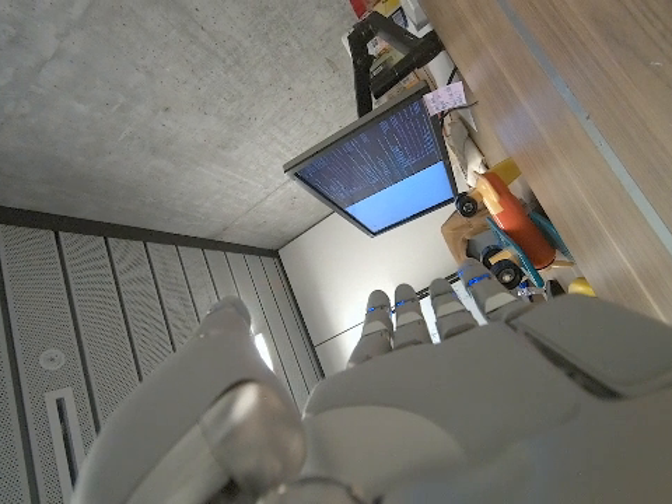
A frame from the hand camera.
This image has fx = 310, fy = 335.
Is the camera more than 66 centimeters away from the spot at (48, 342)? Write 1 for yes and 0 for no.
1
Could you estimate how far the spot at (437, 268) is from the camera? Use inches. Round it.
Around 89 inches.
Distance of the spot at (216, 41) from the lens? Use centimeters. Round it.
Around 107 centimeters.
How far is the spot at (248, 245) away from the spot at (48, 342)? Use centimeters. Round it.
Around 141 centimeters.
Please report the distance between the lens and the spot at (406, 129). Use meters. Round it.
Around 0.74 meters.
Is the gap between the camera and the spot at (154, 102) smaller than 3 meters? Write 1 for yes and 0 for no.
1
